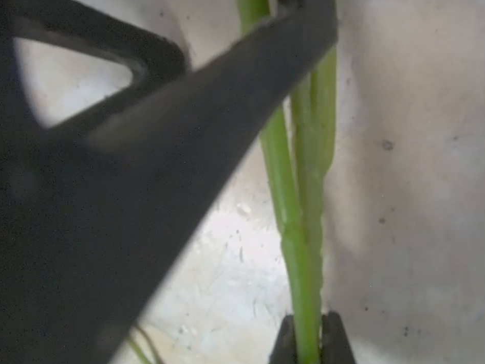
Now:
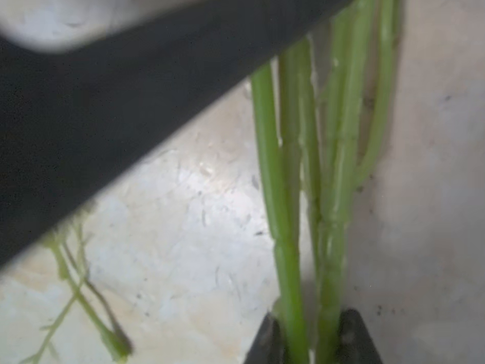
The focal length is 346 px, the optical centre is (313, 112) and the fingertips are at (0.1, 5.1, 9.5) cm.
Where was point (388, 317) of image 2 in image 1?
[415, 338]
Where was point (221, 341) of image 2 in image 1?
out of view
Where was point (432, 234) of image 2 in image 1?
[449, 257]
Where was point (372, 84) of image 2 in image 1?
[388, 128]
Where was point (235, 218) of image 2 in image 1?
[270, 253]
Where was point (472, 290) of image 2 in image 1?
out of view
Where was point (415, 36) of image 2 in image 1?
[423, 87]
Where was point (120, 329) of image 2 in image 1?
[163, 363]
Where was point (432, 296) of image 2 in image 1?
[453, 315]
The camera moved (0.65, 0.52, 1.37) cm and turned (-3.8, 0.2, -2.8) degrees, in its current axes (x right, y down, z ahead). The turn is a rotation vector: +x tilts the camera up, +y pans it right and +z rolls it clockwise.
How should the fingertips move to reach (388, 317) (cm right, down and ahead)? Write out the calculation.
Same point in image 1: (415, 338)
Lens distortion: small
With the camera's turn undone = (415, 338) rotated by (3.8, -0.2, 2.8) degrees = (399, 311)
Disparity in x = 399 - 388 = 11 px
Pixels from centre = 399 - 313 = 86 px
Depth = (focal length * move right - pixels from centre * move ahead) / disparity = (346 * 0.65 - 86 * 1.37) / 11 = (224.9 - 117.82) / 11 = 107.08 / 11 = 9.7 cm
Right of the camera: about 2.1 cm
Down from the camera: about 5.4 cm
From the fingertips = (right, down, depth) - fingertips = (2.1, 5.4, 9.7) - (0.1, 5.1, 9.5) = (2.0, 0.3, 0.2) cm
Between the fingers? maybe
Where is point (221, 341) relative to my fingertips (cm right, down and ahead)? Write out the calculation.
Same point in image 1: out of view, so can't triangulate
Depth: about 10.9 cm
Right of the camera: about -2.9 cm
Down from the camera: about 6.7 cm
From the fingertips = (right, down, depth) - fingertips = (-2.9, 6.7, 10.9) - (0.1, 5.1, 9.5) = (-3.0, 1.6, 1.4) cm
Between the fingers? no
